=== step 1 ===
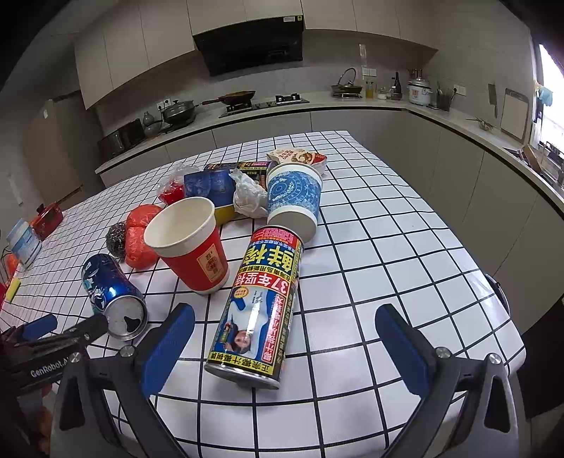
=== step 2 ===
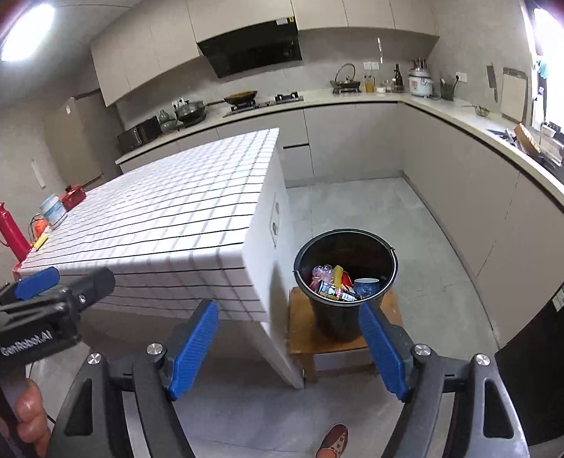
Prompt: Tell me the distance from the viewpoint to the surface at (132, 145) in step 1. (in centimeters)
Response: 159.9 cm

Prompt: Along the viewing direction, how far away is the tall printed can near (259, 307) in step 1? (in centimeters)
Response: 14.0 cm

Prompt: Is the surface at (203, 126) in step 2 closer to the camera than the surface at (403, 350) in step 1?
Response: Nope

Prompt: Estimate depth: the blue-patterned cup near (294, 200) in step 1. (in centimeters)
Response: 21.9 cm

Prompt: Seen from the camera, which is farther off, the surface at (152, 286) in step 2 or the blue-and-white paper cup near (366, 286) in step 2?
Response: The blue-and-white paper cup near (366, 286) in step 2

